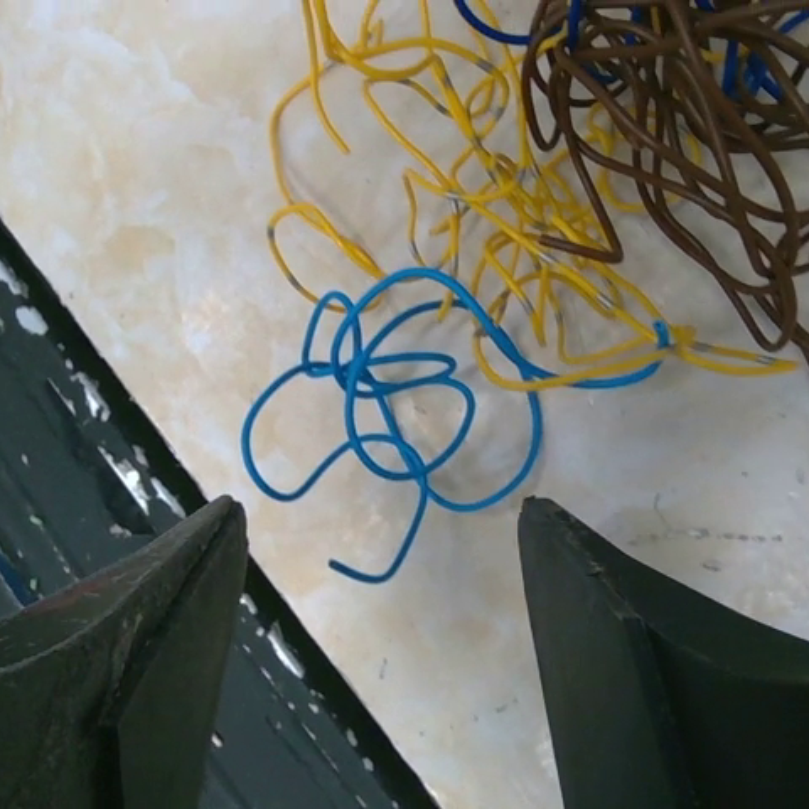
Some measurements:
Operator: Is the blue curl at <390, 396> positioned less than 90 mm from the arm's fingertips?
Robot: yes
